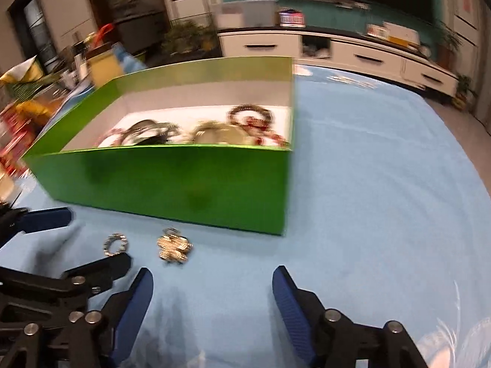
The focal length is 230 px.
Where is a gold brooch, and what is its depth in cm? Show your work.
Pixel: (174, 246)
Edges: (158, 239), (187, 252)
Apparent size = √((187 − 158)² + (252 − 239)²) = 32 px
Actual size ≈ 2.3 cm
Depth = focal length × actual size ÷ apparent size = 230 × 2.3 ÷ 32 = 16.5 cm
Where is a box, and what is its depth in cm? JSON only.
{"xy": [222, 186], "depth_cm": 13.4}
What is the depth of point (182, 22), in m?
1.470
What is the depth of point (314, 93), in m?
0.296
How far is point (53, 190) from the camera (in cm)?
21.3
